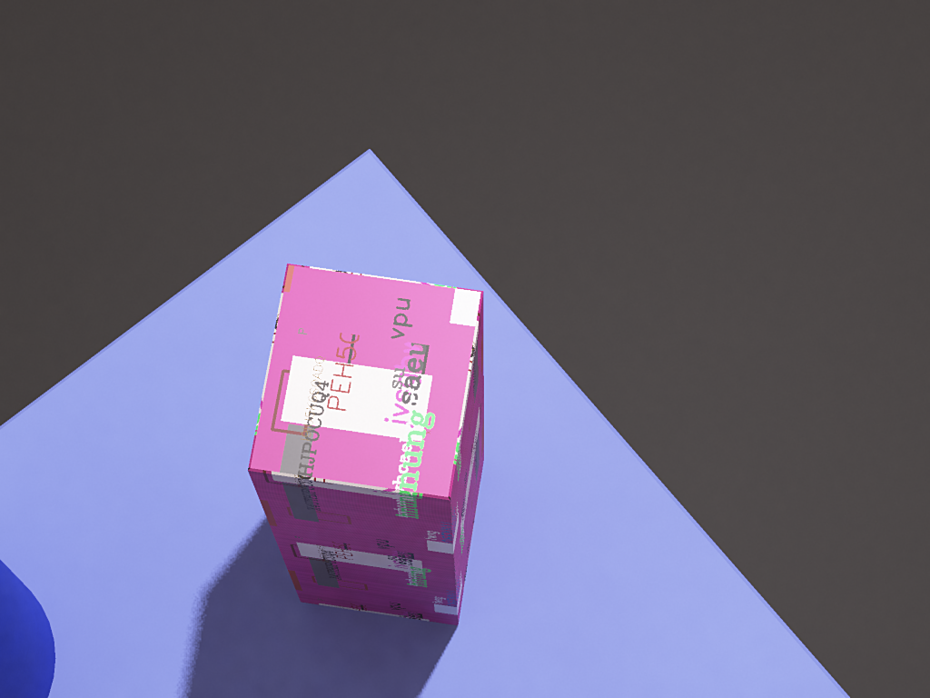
* **the box at <373, 440> depth value:** 72.6cm
* **pixel <331, 78> depth value:** 179.2cm
* **pixel <292, 214> depth value:** 98.7cm
